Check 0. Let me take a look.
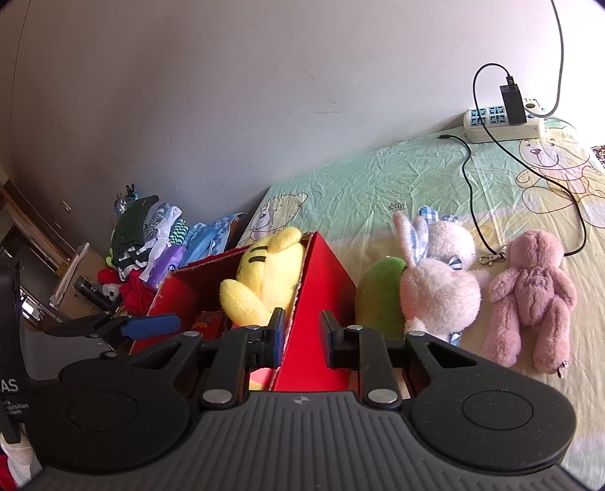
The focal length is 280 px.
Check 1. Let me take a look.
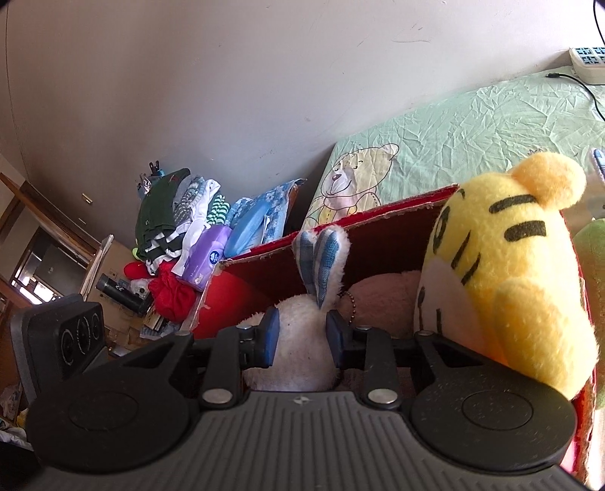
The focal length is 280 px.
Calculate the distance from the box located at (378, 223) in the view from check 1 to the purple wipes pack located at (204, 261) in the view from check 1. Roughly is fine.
47 cm
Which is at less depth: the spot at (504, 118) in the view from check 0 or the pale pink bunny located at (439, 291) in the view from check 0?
the pale pink bunny located at (439, 291) in the view from check 0
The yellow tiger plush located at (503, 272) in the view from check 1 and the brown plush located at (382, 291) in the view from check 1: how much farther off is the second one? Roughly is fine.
9 cm
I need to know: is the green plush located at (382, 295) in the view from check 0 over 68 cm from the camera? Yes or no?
no
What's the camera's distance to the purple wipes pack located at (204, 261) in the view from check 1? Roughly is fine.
57 cm
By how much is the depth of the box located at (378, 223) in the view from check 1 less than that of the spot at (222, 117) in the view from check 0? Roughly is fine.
47 cm
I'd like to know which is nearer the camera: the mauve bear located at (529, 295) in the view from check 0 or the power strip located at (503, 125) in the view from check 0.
the mauve bear
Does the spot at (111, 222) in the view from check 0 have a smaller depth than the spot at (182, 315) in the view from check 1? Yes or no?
no
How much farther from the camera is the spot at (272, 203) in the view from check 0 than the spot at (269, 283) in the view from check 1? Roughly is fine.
41 cm
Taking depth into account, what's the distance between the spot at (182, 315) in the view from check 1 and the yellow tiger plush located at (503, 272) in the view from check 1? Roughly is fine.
63 cm
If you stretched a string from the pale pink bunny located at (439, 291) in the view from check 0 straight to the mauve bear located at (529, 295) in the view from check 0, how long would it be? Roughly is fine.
11 cm
